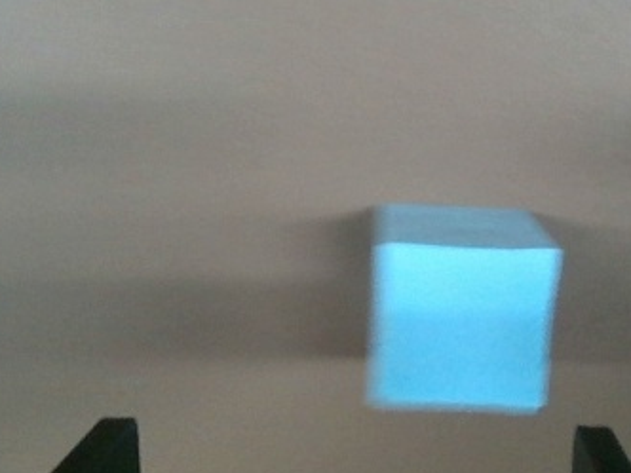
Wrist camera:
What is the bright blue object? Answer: It is a cube-shaped block.
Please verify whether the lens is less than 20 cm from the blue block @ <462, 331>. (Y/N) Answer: N
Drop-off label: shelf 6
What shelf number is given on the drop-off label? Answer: Shelf 6
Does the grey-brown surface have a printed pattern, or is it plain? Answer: Plain, with soft shadows
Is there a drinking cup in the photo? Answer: No, there isn't.
